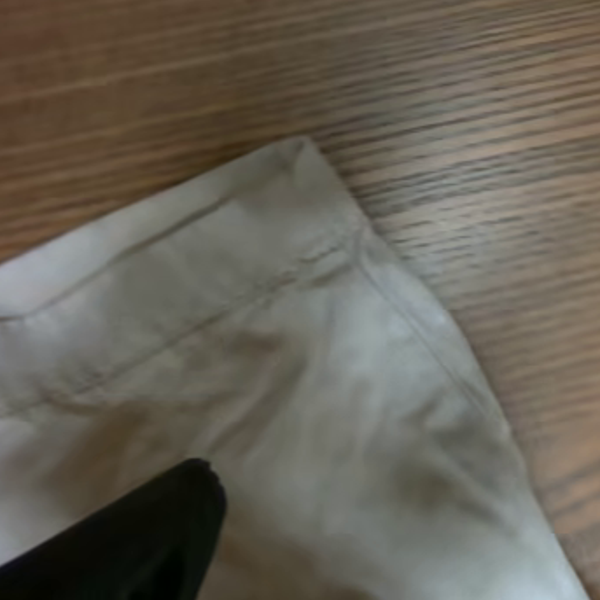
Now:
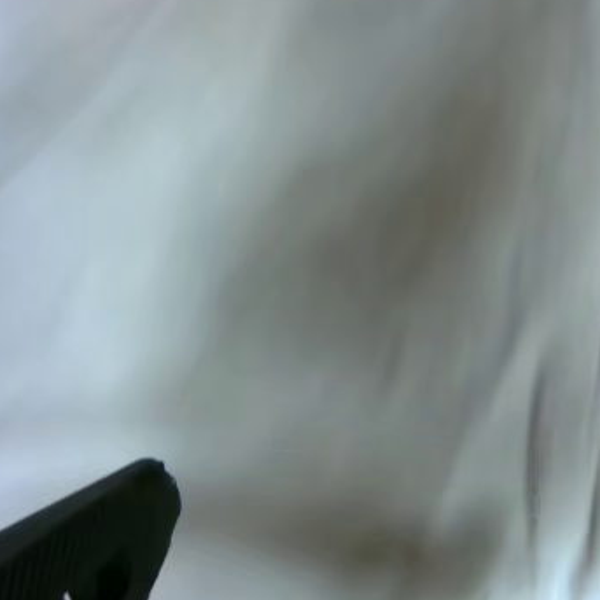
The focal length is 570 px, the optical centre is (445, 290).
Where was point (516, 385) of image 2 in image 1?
out of view
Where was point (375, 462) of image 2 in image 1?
out of view
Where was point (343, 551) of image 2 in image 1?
out of view
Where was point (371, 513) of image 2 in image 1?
out of view
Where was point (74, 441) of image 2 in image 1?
out of view
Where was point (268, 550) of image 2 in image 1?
out of view
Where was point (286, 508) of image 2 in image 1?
out of view
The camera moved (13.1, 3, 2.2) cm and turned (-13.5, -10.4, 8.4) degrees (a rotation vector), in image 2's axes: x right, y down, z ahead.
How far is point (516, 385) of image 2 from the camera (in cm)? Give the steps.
Same point in image 1: out of view, so can't triangulate
Depth ≈ 18.7 cm
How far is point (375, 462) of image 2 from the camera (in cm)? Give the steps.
Same point in image 1: out of view, so can't triangulate
Depth ≈ 19.8 cm
